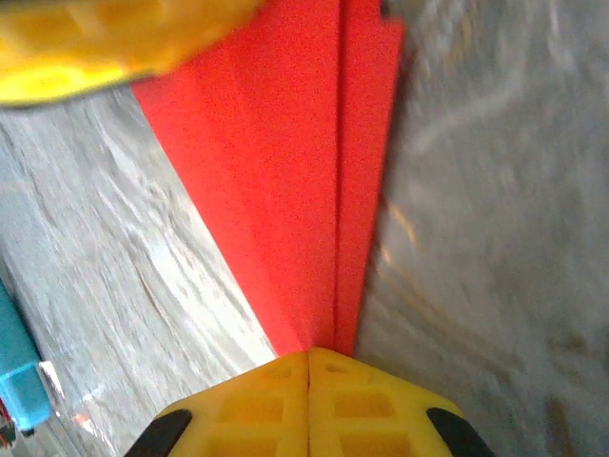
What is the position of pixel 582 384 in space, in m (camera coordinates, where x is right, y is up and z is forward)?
(0.045, -0.025, 0.060)

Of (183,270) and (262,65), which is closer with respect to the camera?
(262,65)

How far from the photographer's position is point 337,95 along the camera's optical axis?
2.89 inches

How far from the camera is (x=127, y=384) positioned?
17.6cm

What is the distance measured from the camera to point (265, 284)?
0.100 m

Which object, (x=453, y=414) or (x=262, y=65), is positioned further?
(x=262, y=65)

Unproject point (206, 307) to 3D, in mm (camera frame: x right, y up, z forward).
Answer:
(-32, -26, 121)

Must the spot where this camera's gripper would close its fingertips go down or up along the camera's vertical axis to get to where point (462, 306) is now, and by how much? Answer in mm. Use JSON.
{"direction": "up", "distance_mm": 21}

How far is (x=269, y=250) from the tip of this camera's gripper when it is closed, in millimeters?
32

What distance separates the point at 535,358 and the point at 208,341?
0.096m

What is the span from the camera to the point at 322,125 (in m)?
0.077

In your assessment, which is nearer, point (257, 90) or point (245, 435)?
point (245, 435)

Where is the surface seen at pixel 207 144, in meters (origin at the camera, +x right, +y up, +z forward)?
(-0.027, 0.023, 0.101)

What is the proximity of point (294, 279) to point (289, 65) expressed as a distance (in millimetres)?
49

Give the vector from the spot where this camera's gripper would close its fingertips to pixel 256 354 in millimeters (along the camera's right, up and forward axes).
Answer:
(-16, -2, 17)

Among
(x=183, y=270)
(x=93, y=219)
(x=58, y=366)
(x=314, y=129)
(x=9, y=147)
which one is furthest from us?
(x=58, y=366)

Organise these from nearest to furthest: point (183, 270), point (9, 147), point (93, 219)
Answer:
1. point (183, 270)
2. point (93, 219)
3. point (9, 147)

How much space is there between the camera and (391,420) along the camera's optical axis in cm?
6.1

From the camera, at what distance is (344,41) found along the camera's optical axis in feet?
0.230

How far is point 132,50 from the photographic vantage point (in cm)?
7.7

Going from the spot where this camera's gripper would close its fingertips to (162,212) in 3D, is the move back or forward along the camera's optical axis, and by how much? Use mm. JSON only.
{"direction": "forward", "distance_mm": 31}

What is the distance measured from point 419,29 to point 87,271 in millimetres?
175

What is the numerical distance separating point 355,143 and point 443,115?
0.057 ft

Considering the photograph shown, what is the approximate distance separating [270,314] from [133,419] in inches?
5.16

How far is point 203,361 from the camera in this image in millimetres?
130

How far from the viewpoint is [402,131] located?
69mm

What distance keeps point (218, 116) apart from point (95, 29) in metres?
0.036
